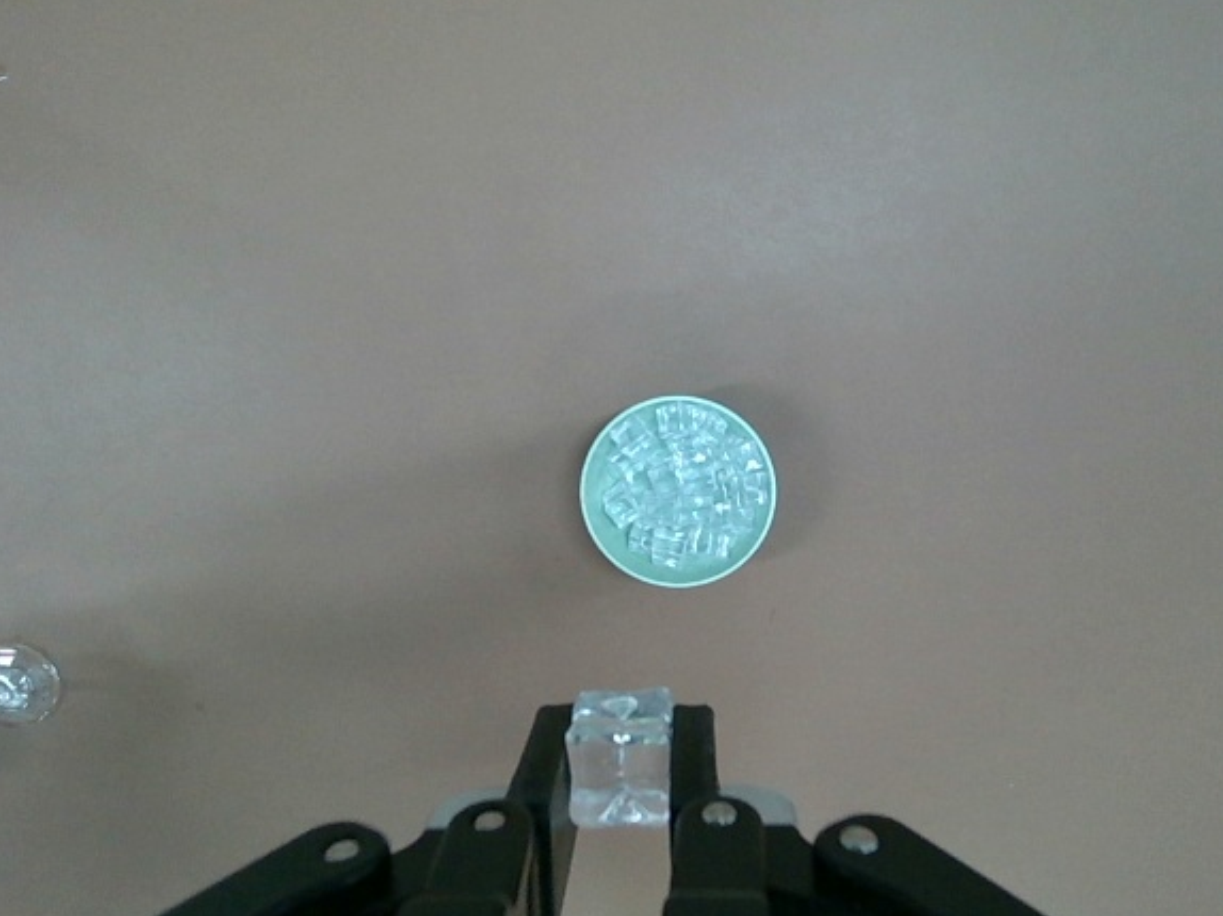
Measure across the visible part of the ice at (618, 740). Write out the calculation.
Actual span ≈ 2.7 cm
Opposite edges: (618, 691), (618, 825)
Apparent span = 825 − 691 = 134 px
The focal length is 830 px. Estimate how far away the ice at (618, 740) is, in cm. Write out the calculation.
Distance = focal length × actual span ÷ apparent span = 830 × 2.7 ÷ 134 = 16.7 cm
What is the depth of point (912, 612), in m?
0.631
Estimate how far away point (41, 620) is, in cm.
64.7
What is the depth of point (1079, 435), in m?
0.605
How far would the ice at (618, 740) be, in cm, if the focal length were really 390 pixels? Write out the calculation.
Distance = focal length × actual span ÷ apparent span = 390 × 2.7 ÷ 134 = 7.9 cm
